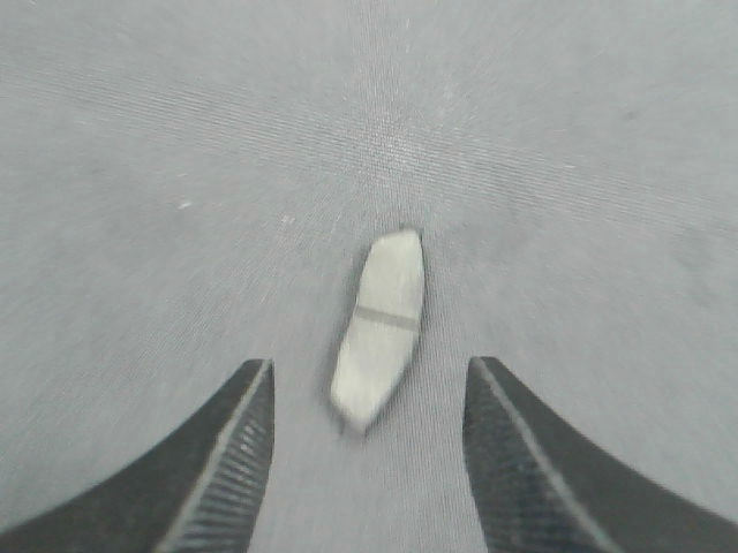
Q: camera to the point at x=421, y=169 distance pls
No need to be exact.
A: 335 millimetres.
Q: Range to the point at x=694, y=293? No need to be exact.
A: 312 millimetres.
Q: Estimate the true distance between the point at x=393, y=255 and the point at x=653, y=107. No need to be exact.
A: 186 millimetres.
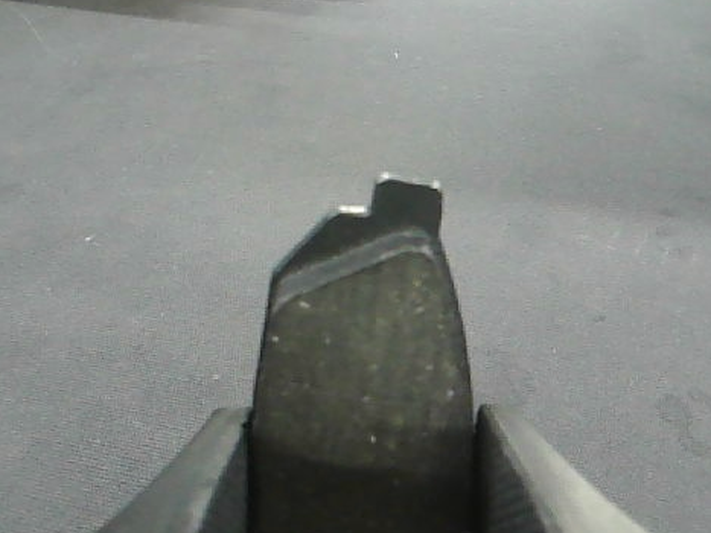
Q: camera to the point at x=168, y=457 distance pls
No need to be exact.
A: 419 millimetres.
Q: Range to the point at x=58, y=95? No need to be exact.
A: 764 millimetres.
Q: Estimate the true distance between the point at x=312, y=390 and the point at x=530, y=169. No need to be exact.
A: 578 millimetres.
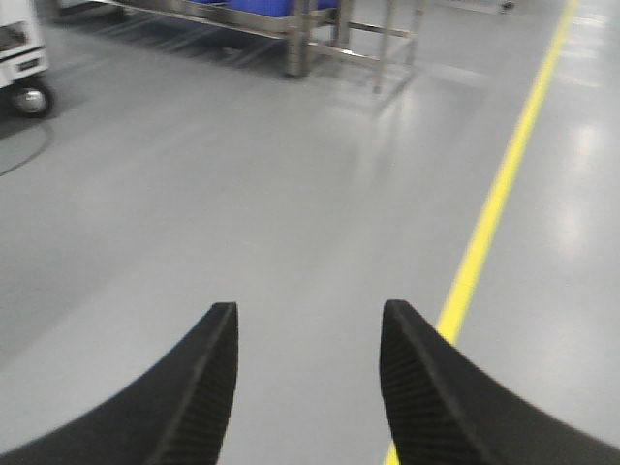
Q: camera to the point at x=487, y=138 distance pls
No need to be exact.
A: 2422 millimetres.
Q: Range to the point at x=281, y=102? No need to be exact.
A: 2664 millimetres.
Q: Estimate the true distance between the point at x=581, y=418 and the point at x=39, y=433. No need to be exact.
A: 1315 millimetres.
